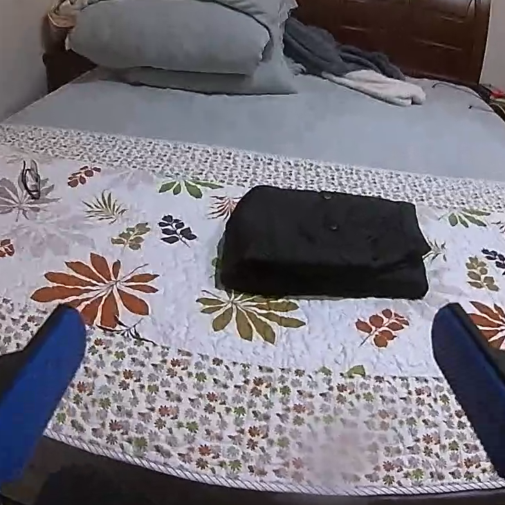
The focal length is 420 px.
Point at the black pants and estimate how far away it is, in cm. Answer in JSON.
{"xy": [323, 241], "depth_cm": 64.2}
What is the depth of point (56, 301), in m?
0.53
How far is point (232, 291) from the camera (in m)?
0.61
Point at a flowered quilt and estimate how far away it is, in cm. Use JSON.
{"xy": [132, 402], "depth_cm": 42.8}
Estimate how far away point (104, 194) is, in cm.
81.3
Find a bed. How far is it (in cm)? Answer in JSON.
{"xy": [394, 139], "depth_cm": 123.8}
